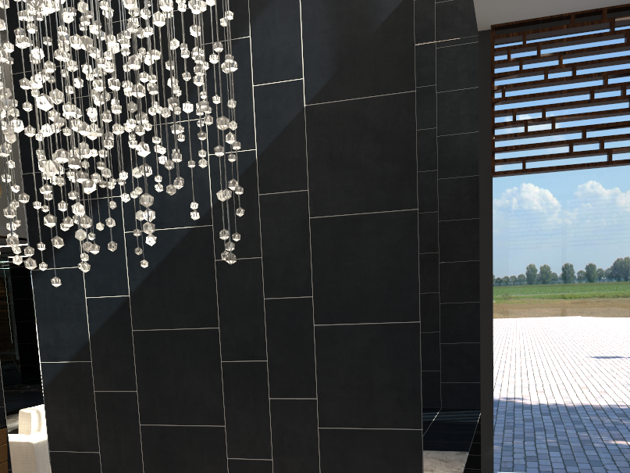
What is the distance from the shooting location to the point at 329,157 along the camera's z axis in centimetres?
363

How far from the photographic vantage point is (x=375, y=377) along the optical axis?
3470 millimetres

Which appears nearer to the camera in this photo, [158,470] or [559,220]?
[559,220]

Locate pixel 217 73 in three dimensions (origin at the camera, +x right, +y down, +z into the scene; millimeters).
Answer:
(-515, -828, 3839)

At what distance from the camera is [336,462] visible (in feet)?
11.5

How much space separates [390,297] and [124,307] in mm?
1562

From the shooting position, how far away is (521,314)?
10.8 feet

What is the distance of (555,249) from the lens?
3272 mm

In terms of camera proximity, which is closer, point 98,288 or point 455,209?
point 455,209

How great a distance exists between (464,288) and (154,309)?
1732 mm

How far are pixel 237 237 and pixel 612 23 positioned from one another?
6.09ft

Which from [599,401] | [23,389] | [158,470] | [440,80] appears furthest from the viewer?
[23,389]

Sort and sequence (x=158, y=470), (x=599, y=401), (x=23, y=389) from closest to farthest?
(x=599, y=401), (x=158, y=470), (x=23, y=389)

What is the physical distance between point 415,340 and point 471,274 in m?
0.42

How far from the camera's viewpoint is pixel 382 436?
135 inches

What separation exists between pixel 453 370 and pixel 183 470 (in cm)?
167

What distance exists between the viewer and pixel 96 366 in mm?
3951

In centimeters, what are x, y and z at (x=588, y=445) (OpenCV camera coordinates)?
(133, 99, 314)

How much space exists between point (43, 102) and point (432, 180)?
191 centimetres

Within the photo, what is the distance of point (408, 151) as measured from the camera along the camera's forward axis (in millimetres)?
3515

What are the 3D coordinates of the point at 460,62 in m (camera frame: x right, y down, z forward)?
(0.69, -0.80, 3.48)

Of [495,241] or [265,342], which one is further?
[265,342]

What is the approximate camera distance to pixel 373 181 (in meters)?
3.55
